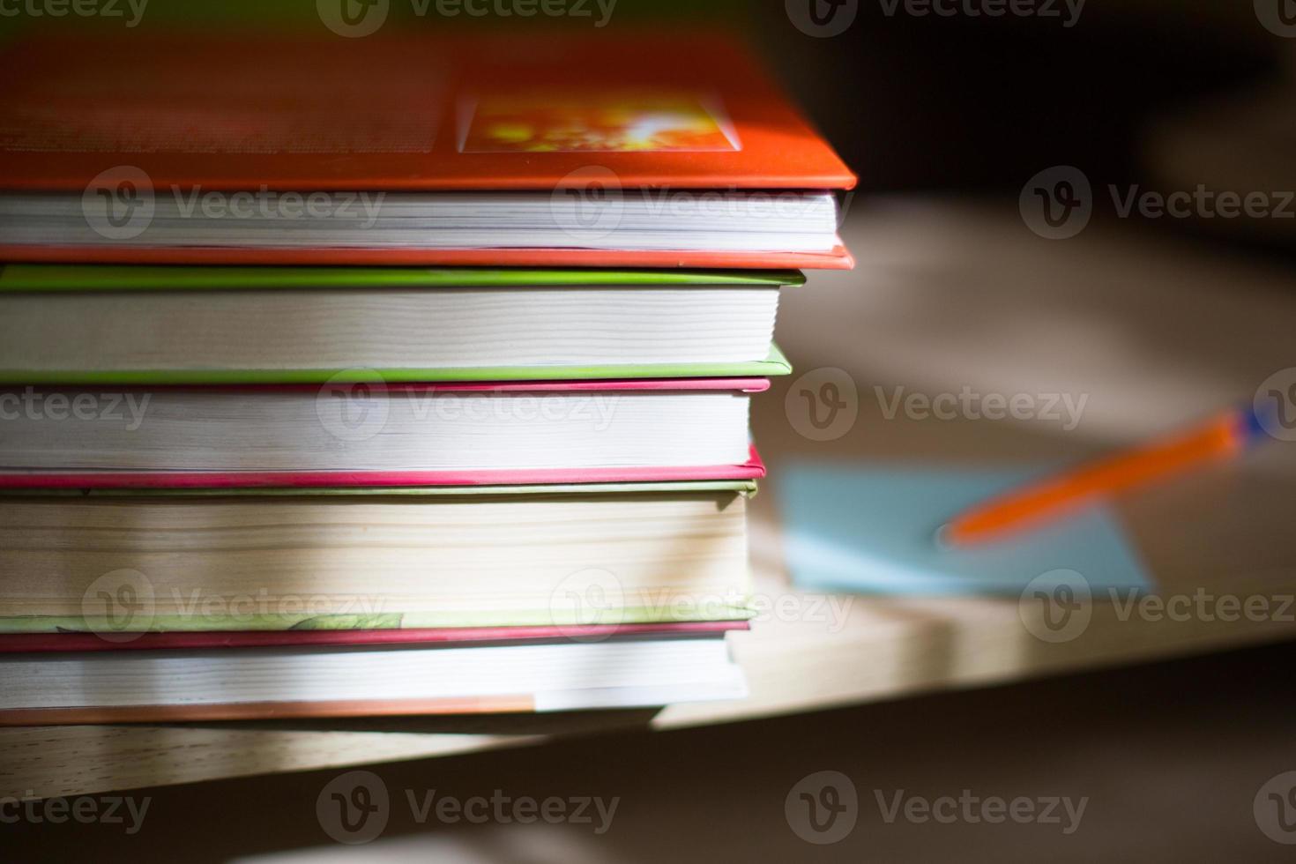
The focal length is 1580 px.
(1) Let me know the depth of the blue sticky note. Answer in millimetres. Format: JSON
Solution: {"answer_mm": 359}
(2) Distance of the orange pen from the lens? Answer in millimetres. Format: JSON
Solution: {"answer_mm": 361}
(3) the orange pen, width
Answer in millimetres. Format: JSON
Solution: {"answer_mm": 8}
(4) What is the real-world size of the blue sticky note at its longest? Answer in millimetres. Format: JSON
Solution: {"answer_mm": 80}
